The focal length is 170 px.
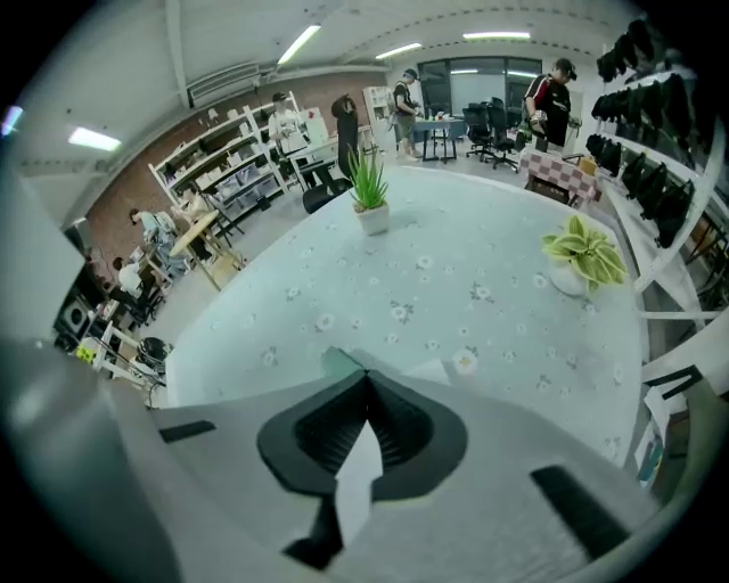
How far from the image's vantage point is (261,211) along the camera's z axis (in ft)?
10.12

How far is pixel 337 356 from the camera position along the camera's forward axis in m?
0.14

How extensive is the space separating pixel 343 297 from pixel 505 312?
18.5 centimetres

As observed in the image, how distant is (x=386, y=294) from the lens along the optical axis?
0.20 meters

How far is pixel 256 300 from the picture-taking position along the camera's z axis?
24.7 centimetres

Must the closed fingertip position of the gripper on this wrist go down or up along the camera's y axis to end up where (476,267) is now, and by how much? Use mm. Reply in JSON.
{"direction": "up", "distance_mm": 76}

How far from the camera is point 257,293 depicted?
0.838 ft

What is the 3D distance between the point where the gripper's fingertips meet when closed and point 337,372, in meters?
0.04

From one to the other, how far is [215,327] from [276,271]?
0.475ft

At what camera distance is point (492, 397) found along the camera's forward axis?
0.11m

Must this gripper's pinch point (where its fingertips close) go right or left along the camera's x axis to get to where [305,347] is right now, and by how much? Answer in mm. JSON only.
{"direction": "left", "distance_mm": 60}

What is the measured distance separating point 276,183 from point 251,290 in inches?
160.61

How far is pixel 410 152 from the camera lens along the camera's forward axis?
109.02 inches

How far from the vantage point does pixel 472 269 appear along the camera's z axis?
192mm

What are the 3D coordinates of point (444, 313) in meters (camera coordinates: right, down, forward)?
(0.082, 0.029, 0.168)

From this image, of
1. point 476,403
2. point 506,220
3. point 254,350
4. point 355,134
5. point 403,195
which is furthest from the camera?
point 355,134

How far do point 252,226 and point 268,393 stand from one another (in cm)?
346.0

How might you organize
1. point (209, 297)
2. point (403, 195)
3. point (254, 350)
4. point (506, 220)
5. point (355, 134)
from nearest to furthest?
1. point (254, 350)
2. point (506, 220)
3. point (403, 195)
4. point (355, 134)
5. point (209, 297)

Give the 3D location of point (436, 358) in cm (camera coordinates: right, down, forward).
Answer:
(6.5, 6.7, 14.4)

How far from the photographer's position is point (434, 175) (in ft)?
1.26

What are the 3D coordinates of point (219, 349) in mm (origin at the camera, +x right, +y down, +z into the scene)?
(-220, 95, 203)

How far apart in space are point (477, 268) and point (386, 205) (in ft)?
0.50

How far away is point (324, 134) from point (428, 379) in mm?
2600

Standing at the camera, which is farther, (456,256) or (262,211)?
(262,211)

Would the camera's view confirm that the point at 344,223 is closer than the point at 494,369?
No

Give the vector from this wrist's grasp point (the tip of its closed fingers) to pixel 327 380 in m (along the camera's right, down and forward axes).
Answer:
(-0.030, 0.038, 0.042)

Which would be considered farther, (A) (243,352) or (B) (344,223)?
(B) (344,223)
